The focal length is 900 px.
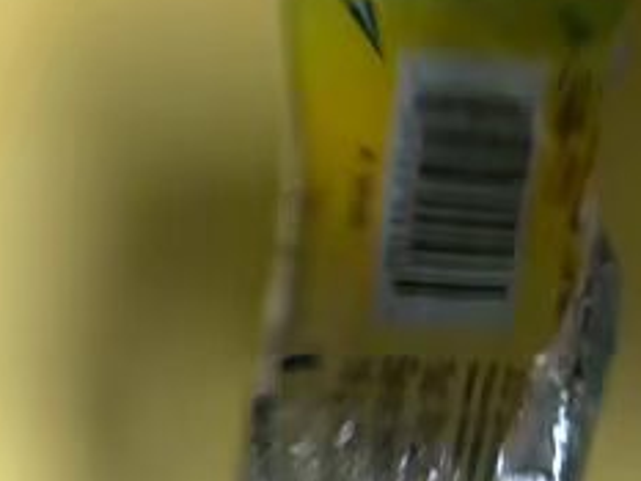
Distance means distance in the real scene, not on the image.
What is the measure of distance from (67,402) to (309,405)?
0.128 feet

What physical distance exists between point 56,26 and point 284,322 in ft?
0.184

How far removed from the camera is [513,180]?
128 millimetres

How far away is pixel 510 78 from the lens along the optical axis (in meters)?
0.129

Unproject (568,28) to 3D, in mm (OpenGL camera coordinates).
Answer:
(34, 29, -132)

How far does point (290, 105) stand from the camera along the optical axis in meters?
0.131

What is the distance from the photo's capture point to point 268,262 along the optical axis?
140 millimetres

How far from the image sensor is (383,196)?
12.6cm

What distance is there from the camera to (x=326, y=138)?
0.127m

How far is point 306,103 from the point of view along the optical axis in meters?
0.128

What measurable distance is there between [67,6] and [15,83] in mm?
14

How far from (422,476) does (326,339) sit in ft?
0.079

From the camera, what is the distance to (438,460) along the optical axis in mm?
126

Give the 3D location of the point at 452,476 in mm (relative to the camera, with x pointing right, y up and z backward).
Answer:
(19, -34, -126)

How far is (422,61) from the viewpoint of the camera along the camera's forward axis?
0.128 m

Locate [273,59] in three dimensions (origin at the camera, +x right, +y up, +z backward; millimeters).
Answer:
(-8, 28, -140)

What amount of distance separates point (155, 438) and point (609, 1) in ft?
0.305

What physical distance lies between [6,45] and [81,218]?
2.8 centimetres
